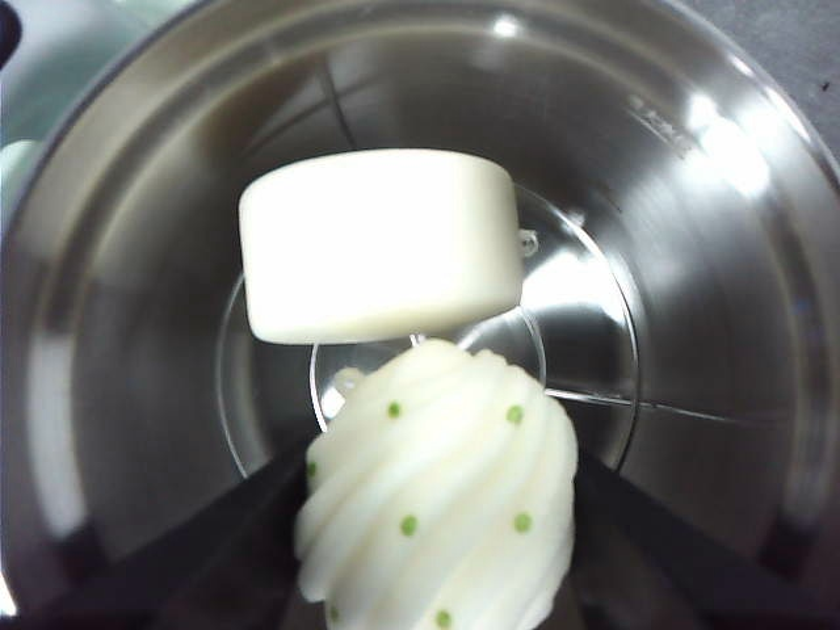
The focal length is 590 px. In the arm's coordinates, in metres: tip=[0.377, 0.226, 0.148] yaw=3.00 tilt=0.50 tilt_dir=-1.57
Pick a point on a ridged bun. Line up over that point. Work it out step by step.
Ridged bun: at (440, 504)
Where the gripper would land: (435, 455)
Error right in the picture ~ 0.004 m
Error up in the picture ~ -0.004 m
Picture right, in the arm's axes = (cos(yaw), sin(yaw)) = (cos(3.00), sin(3.00)) = (-0.990, 0.141)
Picture up, in the arm's axes = (-sin(yaw), cos(yaw)) = (-0.141, -0.990)
Move = error right * picture right + error up * picture up = 0.004 * (-0.990, 0.141) + (-0.004) * (-0.141, -0.990) = (-0.003, 0.005) m
Goal = tip + move = (0.377, 0.226) + (-0.003, 0.005) = (0.374, 0.231) m
Length of the move = sqrt((-0.003)**2 + 0.005**2) = 0.006 m
Lined up before moving (within 0.02 m)? 0.006 < 0.02, so yes
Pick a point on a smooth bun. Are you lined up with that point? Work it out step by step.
Smooth bun: at (382, 242)
Where the gripper would land: (435, 455)
Error right in the picture ~ -0.009 m
Error up in the picture ~ 0.041 m
Picture right, in the arm's axes = (cos(yaw), sin(yaw)) = (cos(3.00), sin(3.00)) = (-0.990, 0.141)
Picture up, in the arm's axes = (-sin(yaw), cos(yaw)) = (-0.141, -0.990)
Move = error right * picture right + error up * picture up = -0.009 * (-0.990, 0.141) + 0.041 * (-0.141, -0.990) = (0.003, -0.042) m
Goal = tip + move = (0.377, 0.226) + (0.003, -0.042) = (0.380, 0.184) m
Length of the move = sqrt(0.003**2 + (-0.042)**2) = 0.042 m
Lined up (within 0.02 m)? 0.042 >= 0.02, so no
